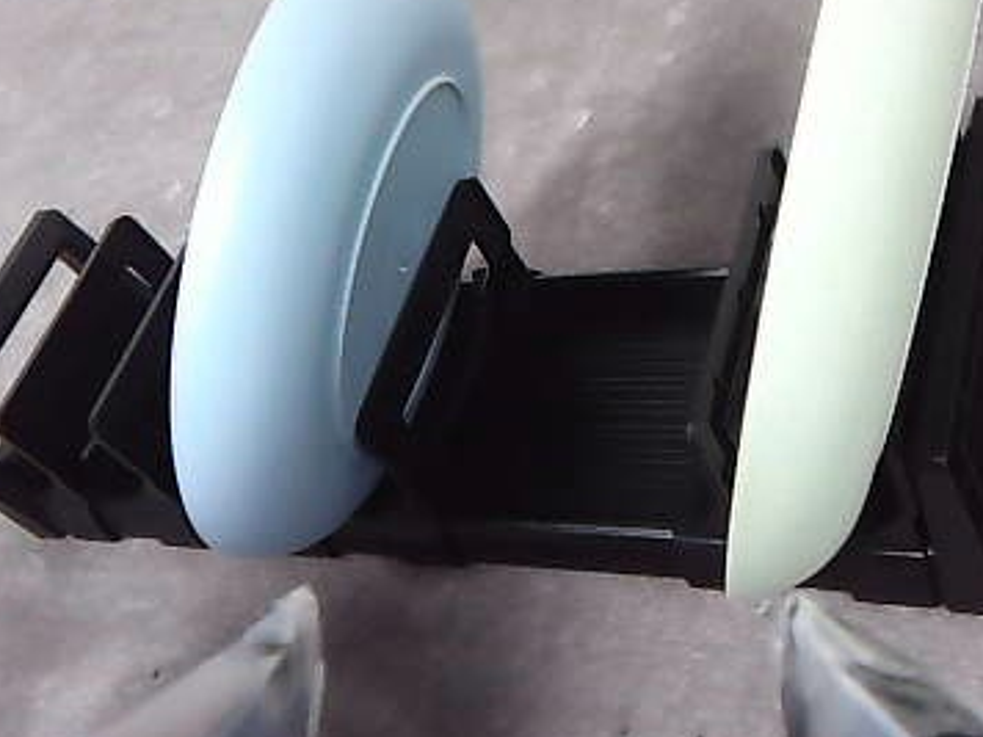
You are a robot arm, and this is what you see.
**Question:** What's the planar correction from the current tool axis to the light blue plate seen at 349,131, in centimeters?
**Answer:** left: 5.0 and up: 2.2

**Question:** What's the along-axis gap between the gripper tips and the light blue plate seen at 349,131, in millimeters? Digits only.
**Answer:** 200

